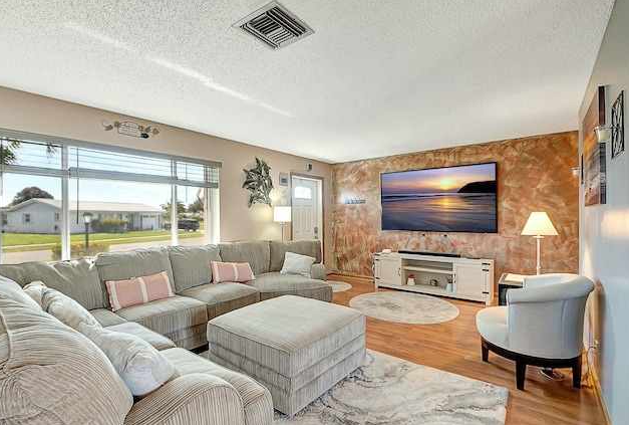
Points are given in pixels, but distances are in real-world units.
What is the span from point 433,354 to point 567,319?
3.61 ft

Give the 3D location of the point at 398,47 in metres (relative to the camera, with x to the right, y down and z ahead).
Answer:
(0.55, -1.08, 2.06)

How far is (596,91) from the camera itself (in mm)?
2133

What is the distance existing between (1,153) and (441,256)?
5347mm

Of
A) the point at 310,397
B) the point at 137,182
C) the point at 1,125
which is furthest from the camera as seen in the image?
the point at 137,182

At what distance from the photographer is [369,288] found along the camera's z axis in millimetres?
5362

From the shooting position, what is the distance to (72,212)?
315 centimetres

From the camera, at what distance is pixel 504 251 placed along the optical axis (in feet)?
15.4

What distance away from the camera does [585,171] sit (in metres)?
2.75

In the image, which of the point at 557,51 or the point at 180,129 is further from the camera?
the point at 180,129

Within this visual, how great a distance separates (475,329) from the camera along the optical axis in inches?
138

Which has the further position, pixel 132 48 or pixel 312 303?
pixel 312 303

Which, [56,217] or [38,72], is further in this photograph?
[56,217]

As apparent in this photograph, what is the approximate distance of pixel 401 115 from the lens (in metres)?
3.45

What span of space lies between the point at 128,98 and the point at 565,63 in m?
3.64

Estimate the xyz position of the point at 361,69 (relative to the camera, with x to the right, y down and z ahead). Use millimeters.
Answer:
(355, -1077, 2373)

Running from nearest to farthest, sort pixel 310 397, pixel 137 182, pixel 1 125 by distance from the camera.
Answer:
1. pixel 310 397
2. pixel 1 125
3. pixel 137 182

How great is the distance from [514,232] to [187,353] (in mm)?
4641

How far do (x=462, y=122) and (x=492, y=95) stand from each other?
2.67ft

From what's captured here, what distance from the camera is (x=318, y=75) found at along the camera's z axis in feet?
8.13

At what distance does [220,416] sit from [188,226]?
3245mm

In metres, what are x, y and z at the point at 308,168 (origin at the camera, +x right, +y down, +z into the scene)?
(-0.12, -0.84, 5.98)

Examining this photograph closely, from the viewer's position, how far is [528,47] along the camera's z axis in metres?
2.09
